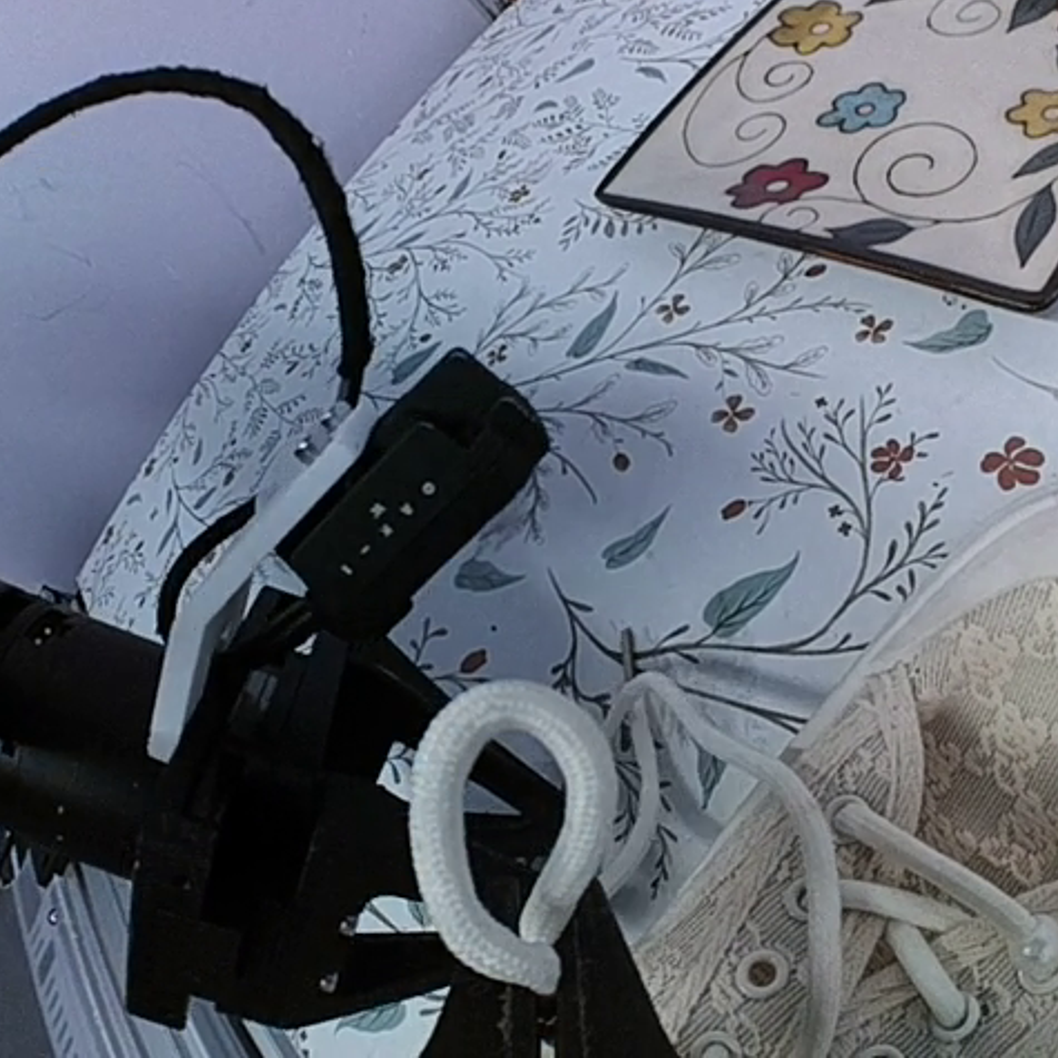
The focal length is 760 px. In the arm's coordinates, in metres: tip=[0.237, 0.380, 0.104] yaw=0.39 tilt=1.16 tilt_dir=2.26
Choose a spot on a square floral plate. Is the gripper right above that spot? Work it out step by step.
Square floral plate: pixel (914, 123)
Going straight down, the gripper lands at: (680, 923)
Gap right in the image ≈ 0.122 m
Gap up in the image ≈ 0.247 m
Image right, in the arm's axes = (cos(yaw), sin(yaw)) = (cos(0.39), sin(0.39)) = (0.925, 0.380)
Image up, in the arm's axes = (-sin(yaw), cos(yaw)) = (-0.380, 0.925)
Move = gap right × image right + gap up × image up = 0.122 × (0.925, 0.380) + 0.247 × (-0.380, 0.925) = (0.019, 0.275) m
New position = tip + move = (0.237, 0.380) + (0.019, 0.275) = (0.256, 0.655) m
Length of the move = √(0.019² + 0.275²) = 0.276 m
Lined up (within 0.02 m)? 0.276 ≥ 0.02, so no
